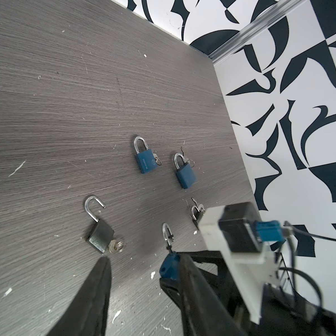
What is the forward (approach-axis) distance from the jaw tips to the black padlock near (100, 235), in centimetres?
12.0 centimetres.
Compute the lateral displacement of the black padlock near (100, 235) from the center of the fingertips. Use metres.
Left by 0.054 metres.
